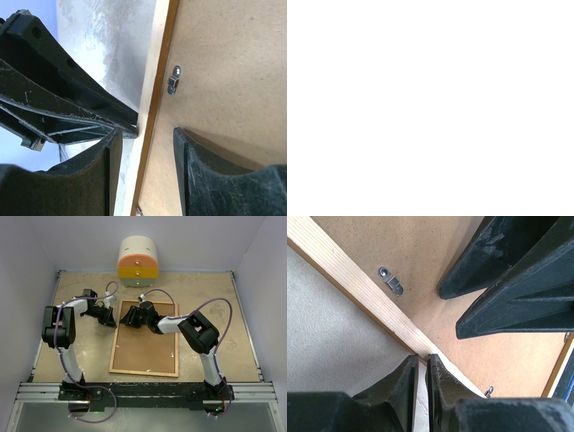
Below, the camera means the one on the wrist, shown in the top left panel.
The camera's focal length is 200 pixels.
the rail at (158, 54) left/right from fingers	right by 0.8 cm
the board at (248, 67) offset left or right of the gripper	right by 5.5 cm
the rail at (158, 54) depth along approach from the fingertips	4.3 cm
